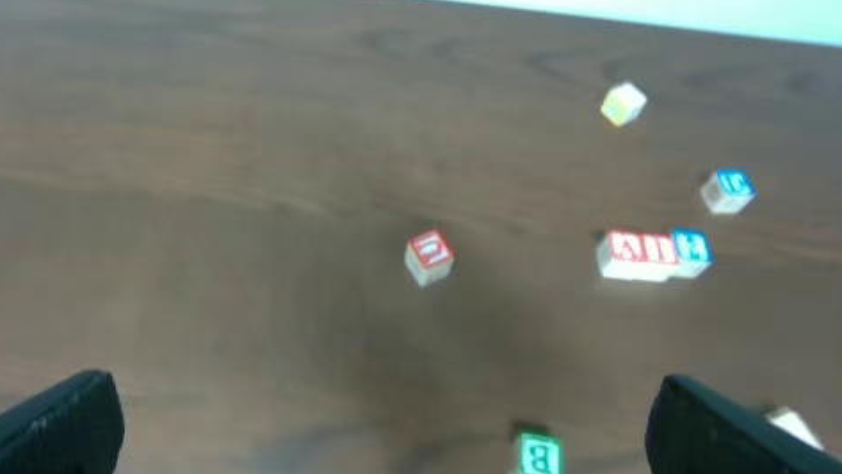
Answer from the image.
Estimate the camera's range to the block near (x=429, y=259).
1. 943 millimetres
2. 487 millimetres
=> 2
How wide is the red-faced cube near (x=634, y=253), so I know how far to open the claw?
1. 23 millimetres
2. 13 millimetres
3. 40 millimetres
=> 3
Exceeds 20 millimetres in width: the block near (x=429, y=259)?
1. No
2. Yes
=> 2
